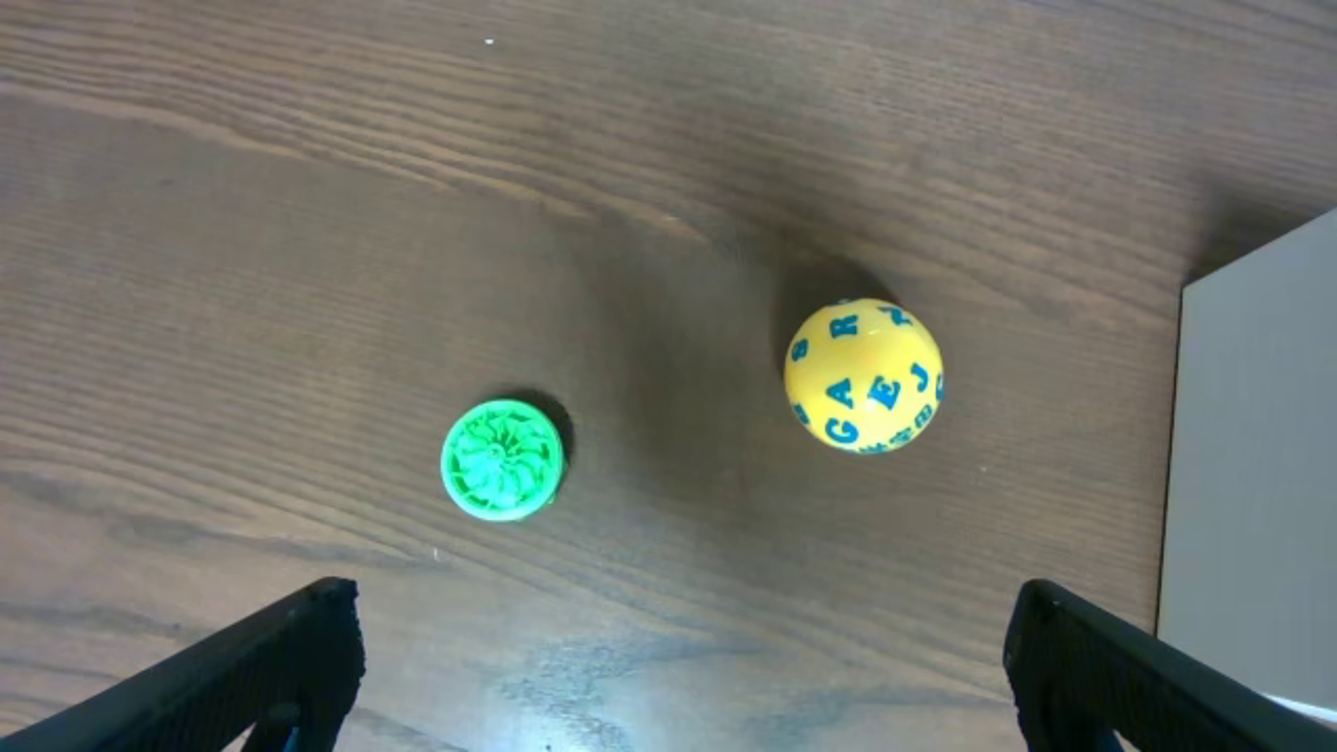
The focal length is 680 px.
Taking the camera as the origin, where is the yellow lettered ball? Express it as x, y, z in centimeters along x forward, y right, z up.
(26.2, 7.2, 0.7)

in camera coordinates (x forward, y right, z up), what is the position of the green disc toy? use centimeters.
(28.9, -7.2, -3.5)

